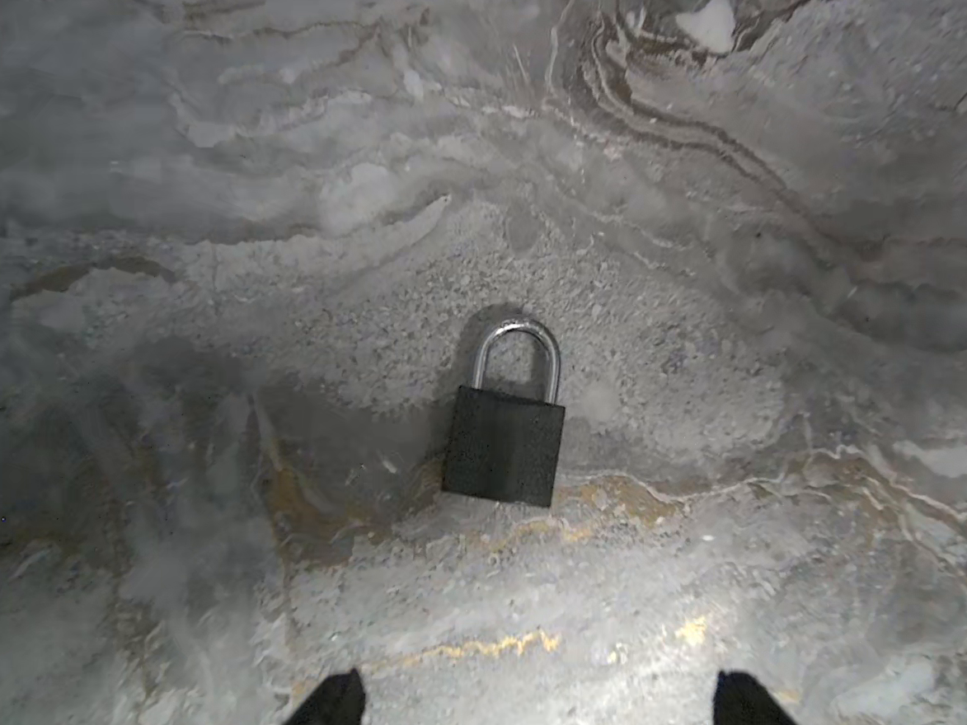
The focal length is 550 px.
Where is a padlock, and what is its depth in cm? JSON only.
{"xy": [504, 442], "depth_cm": 15.7}
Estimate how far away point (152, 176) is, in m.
0.152
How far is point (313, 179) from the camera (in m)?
0.160
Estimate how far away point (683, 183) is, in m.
0.182
